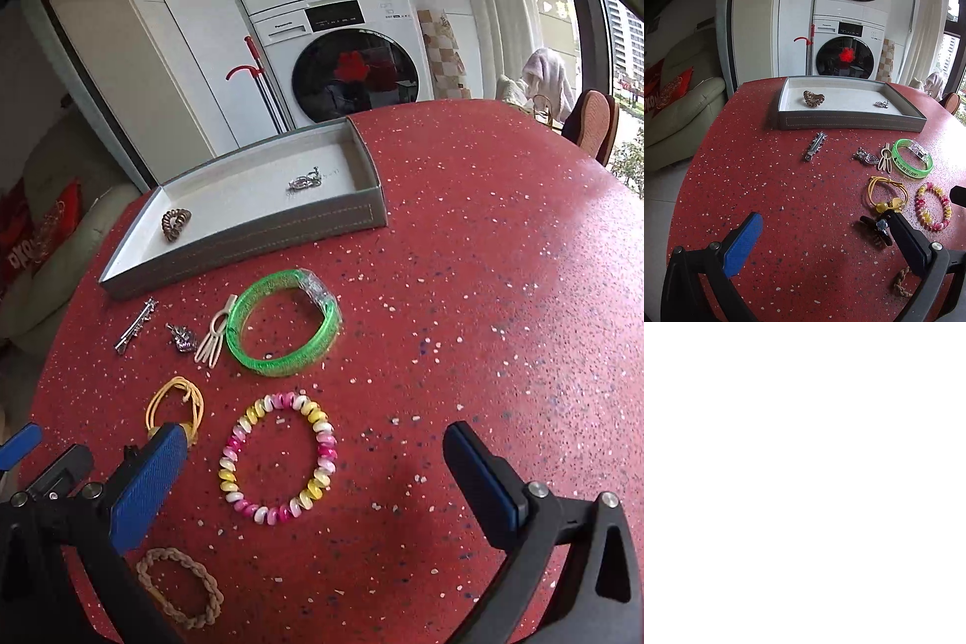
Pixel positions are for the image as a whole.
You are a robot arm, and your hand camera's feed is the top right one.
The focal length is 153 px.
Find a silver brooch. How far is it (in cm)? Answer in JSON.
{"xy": [865, 155], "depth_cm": 20.9}
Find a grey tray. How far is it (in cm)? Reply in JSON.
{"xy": [849, 122], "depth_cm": 24.7}
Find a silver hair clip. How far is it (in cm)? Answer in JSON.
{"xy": [815, 146], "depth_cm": 20.9}
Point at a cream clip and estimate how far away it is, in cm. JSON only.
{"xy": [885, 160], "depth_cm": 21.1}
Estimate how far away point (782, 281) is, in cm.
10.8
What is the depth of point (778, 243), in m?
0.13
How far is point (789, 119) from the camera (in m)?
0.23
